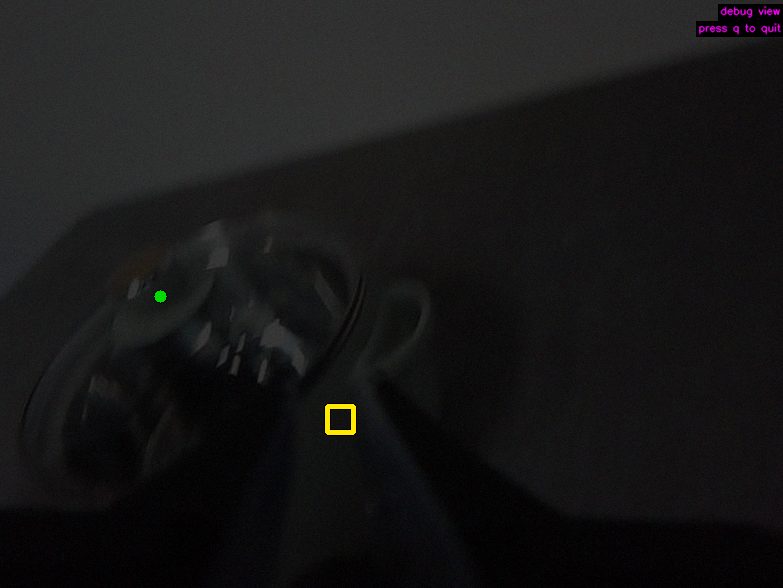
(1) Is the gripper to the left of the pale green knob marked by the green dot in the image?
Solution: no
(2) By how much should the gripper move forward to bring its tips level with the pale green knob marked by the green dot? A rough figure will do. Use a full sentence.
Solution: The approach depth from the fingertips to the pale green knob marked by the green dot is about 33 cm.
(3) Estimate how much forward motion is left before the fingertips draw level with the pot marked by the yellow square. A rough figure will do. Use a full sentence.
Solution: Ignoring sideways offset, the pot marked by the yellow square is ahead of the fingertips along the approach axis by 20 cm.
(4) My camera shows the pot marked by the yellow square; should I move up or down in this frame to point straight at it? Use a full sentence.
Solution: Judging by the wrist camera, the tool tip reaches alignment with the pot marked by the yellow square by moving down.
